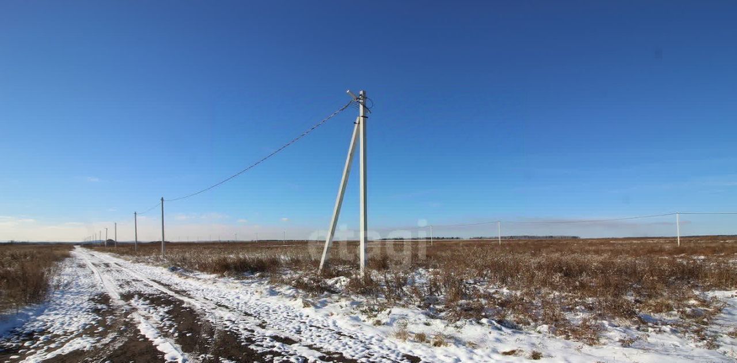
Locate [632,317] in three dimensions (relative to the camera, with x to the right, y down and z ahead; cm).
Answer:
(503, 259, 636)

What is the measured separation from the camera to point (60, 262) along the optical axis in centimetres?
2797

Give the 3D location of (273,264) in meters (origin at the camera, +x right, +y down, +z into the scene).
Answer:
(-4.71, 4.10, 16.50)

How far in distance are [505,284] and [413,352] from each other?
5829 millimetres

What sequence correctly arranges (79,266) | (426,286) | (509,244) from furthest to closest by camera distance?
(509,244) > (79,266) > (426,286)

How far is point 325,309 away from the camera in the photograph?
320 inches

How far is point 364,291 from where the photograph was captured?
956 centimetres

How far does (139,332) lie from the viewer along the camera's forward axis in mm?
6359

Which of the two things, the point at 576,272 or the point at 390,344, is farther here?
the point at 576,272

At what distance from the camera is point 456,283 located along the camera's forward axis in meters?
9.44

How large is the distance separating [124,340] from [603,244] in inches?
1636

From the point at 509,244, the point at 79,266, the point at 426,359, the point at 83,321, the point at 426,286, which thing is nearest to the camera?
the point at 426,359

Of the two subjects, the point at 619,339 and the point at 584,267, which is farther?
the point at 584,267

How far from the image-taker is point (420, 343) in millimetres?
5590

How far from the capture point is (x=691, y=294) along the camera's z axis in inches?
312

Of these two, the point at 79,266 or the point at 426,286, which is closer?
the point at 426,286

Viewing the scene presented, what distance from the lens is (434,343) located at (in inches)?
217

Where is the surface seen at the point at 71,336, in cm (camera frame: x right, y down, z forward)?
(-554, 289, 621)

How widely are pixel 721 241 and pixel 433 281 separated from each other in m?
35.2

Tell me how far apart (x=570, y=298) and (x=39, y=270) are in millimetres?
17362

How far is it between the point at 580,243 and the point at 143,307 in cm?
4570

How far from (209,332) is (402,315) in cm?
386

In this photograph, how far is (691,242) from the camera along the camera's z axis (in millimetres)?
30125
